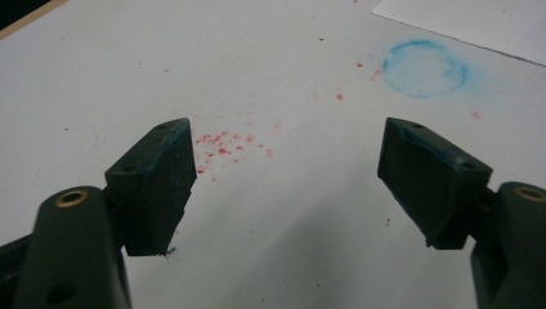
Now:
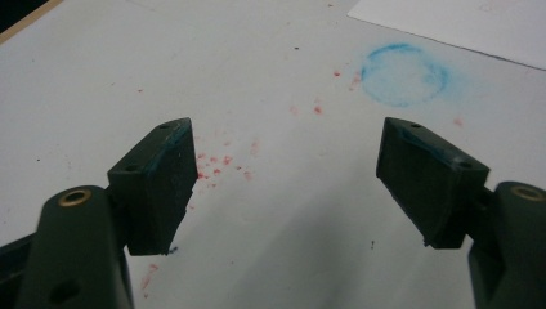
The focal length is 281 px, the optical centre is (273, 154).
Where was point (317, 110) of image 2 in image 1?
[339, 96]
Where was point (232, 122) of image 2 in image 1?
[255, 104]
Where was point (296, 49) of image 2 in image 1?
[321, 40]
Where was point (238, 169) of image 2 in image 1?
[261, 147]
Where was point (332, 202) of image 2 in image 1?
[351, 182]
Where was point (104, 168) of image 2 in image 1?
[130, 139]
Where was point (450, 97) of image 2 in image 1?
[469, 91]
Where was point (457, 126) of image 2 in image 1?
[475, 119]
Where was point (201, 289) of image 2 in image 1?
[220, 253]
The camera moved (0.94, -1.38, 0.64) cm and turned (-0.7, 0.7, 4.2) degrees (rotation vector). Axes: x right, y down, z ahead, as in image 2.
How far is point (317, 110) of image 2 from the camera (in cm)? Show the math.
Same point in image 1: (339, 96)
Lens distortion: small
Corrected for the turn = (339, 96) rotated by (0.7, -0.7, -4.2) degrees = (331, 88)
Disparity in y = 88 - 110 = -22 px
Pixels from centre = 88 - 154 = -66 px
Depth = (focal length * move down - pixels from centre * move ahead) / disparity = (281 * (-1.38) - (-66) * 0.64) / (-22) = (-387.78 - (-42.24)) / (-22) = -345.54 / (-22) = 15.7 cm
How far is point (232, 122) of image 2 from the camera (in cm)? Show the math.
Same point in image 1: (255, 104)
Lens distortion: small
Corrected for the turn = (255, 104) rotated by (0.7, -0.7, -4.2) degrees = (248, 102)
Disparity in y = 102 - 122 = -20 px
Pixels from centre = 102 - 154 = -52 px
Depth = (focal length * move down - pixels from centre * move ahead) / disparity = (281 * (-1.38) - (-52) * 0.64) / (-20) = (-387.78 - (-33.28)) / (-20) = -354.5 / (-20) = 17.7 cm
